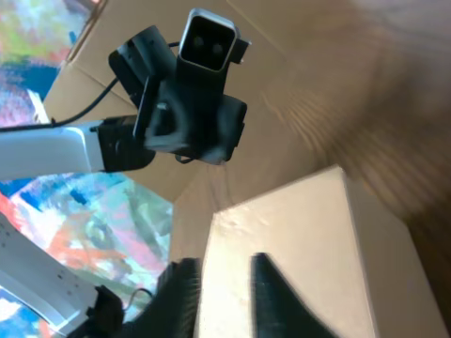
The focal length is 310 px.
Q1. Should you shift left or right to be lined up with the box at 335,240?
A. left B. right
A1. B. right

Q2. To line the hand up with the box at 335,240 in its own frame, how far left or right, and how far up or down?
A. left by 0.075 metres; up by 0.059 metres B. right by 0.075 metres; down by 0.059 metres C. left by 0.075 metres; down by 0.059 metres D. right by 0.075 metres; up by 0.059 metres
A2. B. right by 0.075 metres; down by 0.059 metres

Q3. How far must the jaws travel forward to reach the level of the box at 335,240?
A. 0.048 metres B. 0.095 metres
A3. B. 0.095 metres

